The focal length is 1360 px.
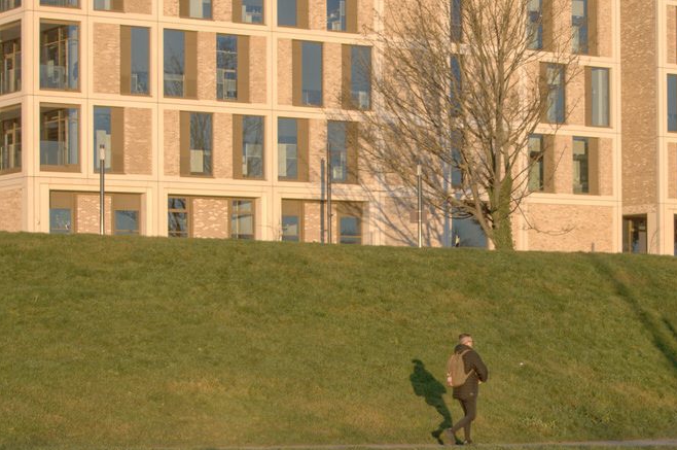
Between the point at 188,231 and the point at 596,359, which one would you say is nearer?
the point at 596,359

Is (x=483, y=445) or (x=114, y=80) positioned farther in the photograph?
(x=114, y=80)

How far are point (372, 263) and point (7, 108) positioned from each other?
2417 centimetres

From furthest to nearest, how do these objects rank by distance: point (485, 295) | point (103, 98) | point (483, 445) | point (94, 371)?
point (103, 98)
point (485, 295)
point (94, 371)
point (483, 445)

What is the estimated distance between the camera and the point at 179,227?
5062 centimetres

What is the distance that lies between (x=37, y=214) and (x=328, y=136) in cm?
1090

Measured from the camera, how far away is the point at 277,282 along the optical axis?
29.0 metres

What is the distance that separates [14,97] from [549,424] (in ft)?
108

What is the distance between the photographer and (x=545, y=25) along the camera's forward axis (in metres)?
47.2

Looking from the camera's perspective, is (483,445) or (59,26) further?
(59,26)

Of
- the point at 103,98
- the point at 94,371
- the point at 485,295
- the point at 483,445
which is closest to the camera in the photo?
the point at 483,445

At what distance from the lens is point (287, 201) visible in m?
51.8

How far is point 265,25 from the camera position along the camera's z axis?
52055mm

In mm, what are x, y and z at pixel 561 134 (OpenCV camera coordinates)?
(9023, -3688, 54978)

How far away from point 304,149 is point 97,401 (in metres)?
30.9

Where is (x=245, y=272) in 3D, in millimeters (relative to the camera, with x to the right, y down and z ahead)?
(-1959, 1021, 29373)

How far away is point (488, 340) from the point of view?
1055 inches

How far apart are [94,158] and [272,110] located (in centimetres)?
674

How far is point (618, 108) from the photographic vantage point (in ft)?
185

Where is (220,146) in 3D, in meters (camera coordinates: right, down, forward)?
(-4.27, -2.84, 51.22)

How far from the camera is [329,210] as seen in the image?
51.8 metres

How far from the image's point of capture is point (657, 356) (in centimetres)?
2692

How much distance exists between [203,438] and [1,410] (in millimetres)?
3077
